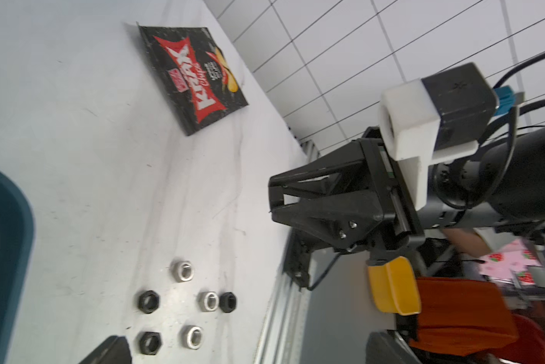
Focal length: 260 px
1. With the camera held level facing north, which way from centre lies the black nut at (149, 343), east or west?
West.
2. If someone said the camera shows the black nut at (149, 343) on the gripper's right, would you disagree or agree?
Disagree.
